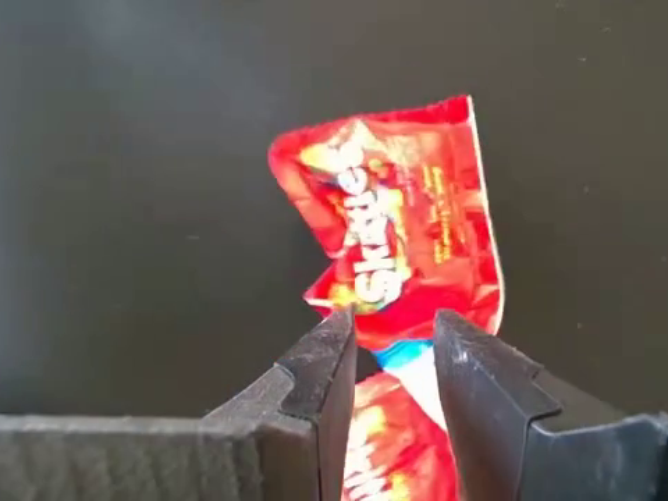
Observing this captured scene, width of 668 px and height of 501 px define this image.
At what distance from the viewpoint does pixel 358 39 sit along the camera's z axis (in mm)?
152

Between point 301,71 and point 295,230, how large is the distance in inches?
2.16

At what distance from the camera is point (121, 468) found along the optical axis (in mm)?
36

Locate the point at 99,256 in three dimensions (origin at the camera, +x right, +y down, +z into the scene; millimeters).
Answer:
(-87, 2, 172)

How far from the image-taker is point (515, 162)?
0.153 m

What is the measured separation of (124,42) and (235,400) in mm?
146

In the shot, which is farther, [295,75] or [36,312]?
[36,312]

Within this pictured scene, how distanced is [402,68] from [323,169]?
0.147ft

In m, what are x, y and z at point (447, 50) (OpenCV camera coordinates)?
(0.038, -0.067, 0.150)

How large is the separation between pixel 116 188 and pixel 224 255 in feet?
0.152

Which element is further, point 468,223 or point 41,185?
point 41,185

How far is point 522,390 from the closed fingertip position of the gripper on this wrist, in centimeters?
4.5

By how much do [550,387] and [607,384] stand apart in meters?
0.121

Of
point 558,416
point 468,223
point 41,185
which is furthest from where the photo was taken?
point 41,185

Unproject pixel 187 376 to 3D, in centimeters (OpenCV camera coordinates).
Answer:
(-5.6, 4.8, 17.5)

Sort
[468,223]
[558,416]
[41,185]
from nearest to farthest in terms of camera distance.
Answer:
[558,416]
[468,223]
[41,185]

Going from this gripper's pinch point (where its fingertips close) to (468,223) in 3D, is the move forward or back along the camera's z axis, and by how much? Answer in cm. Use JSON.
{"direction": "forward", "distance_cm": 3.9}

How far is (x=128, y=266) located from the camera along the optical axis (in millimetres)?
171

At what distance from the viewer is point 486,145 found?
6.03 inches

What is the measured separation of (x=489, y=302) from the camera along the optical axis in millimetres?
149

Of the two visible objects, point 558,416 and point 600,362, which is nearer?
point 558,416

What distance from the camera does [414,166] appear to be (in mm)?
145

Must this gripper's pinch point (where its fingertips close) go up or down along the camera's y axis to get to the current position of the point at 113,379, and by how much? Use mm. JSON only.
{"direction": "down", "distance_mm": 30}

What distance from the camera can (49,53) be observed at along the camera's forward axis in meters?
0.163

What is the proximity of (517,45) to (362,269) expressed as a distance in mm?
91

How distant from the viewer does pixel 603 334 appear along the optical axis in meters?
0.159

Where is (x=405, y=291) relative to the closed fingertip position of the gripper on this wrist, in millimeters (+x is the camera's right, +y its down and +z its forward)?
(8, -6, 40)
